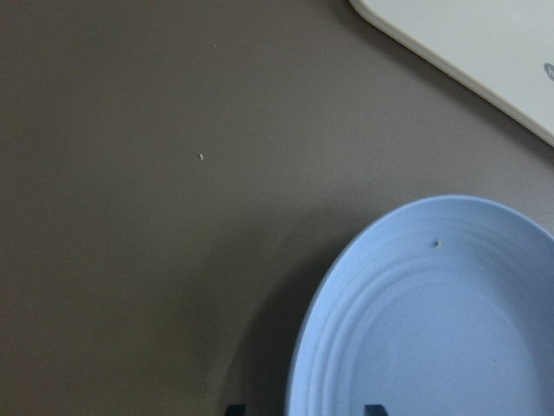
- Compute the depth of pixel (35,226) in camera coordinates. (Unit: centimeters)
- 17.2 centimetres.
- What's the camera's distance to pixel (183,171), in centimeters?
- 20.2 centimetres.
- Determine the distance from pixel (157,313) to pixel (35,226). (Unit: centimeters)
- 6.4 centimetres.
